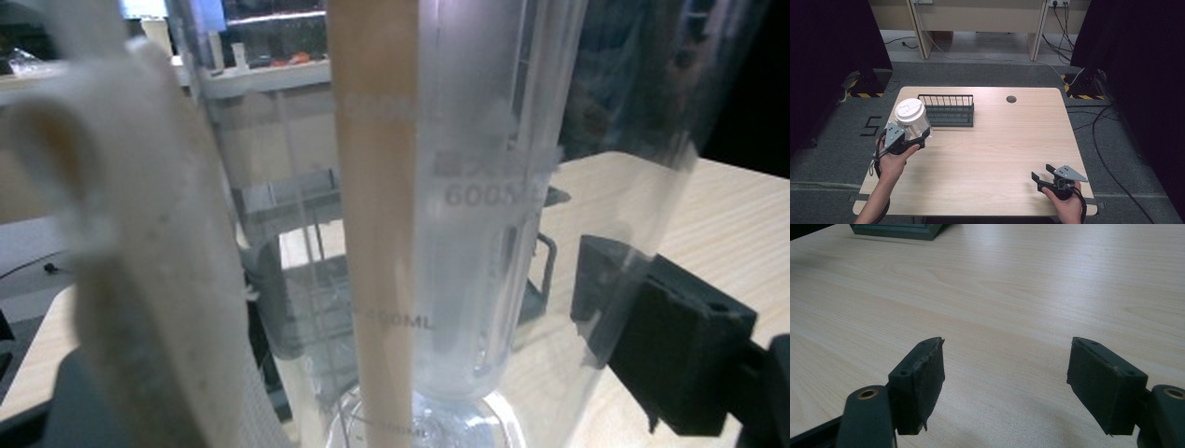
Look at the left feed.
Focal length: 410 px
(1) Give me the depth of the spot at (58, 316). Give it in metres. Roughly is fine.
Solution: Roughly 0.34m.
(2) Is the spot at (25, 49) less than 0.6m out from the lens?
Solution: no
